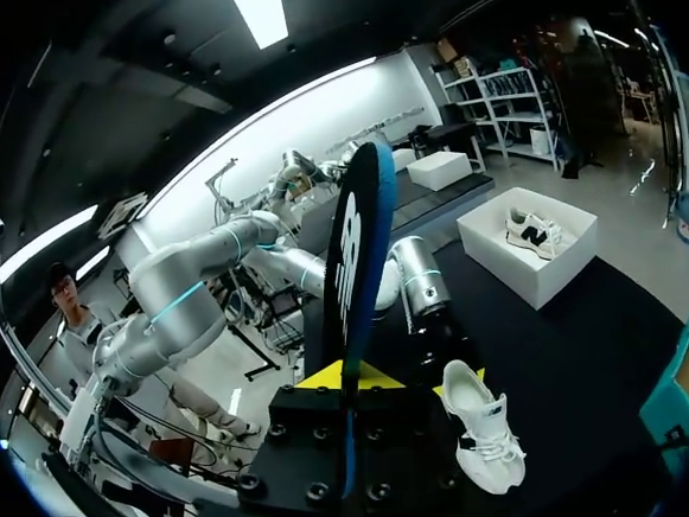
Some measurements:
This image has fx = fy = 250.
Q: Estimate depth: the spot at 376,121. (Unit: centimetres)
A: about 411.4cm
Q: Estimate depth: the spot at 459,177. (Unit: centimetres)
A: about 139.6cm
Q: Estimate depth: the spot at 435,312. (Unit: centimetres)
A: about 50.2cm
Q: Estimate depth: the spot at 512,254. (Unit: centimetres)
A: about 50.6cm
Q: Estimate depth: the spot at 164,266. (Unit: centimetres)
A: about 31.7cm
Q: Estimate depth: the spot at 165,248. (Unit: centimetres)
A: about 33.4cm
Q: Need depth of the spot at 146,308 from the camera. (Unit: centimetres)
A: about 30.5cm
